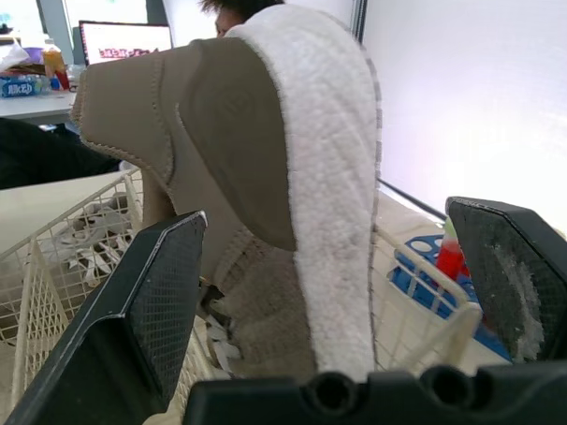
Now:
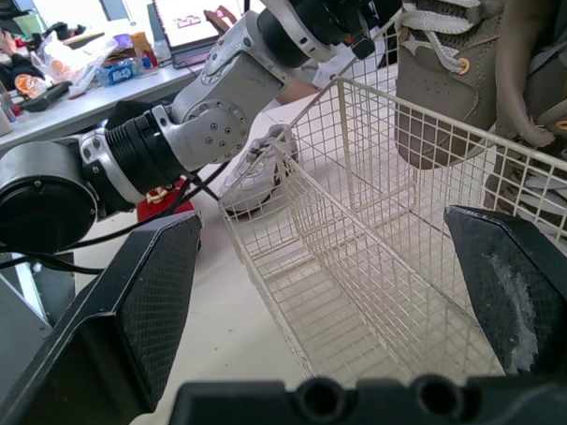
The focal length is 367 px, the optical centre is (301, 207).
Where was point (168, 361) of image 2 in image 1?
on the gripper
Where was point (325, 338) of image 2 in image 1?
out of view
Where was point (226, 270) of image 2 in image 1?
out of view
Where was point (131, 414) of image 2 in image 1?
on the gripper
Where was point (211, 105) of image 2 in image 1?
out of view
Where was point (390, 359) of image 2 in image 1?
out of view
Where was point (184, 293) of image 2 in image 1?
on the gripper
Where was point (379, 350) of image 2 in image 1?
out of view
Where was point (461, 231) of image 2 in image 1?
on the gripper
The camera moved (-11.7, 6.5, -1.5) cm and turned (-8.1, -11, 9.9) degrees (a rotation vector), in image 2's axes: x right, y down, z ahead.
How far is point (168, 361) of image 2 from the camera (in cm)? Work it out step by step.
Match in image 1: it moves with the camera, so can't triangulate
Estimated depth: about 7.6 cm
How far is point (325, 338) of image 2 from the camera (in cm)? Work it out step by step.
Match in image 1: out of view, so can't triangulate
Estimated depth: about 31.4 cm
